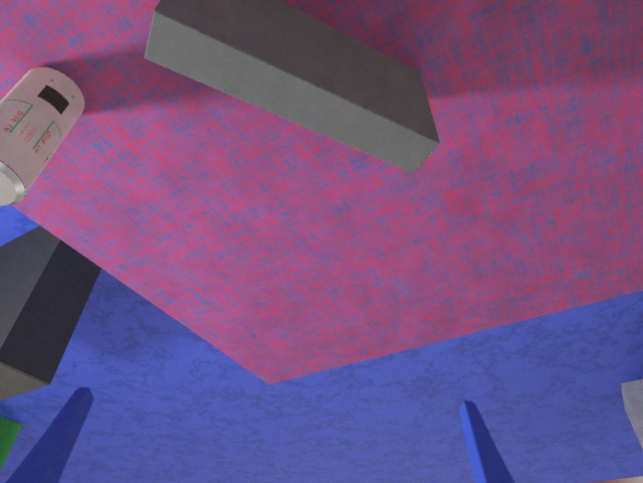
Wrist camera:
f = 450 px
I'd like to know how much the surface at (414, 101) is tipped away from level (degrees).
90
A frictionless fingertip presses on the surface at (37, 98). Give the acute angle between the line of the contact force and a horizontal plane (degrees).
0
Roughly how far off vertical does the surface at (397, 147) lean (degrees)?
90
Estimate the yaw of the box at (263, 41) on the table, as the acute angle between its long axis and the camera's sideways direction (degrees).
26
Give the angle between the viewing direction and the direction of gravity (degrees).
47
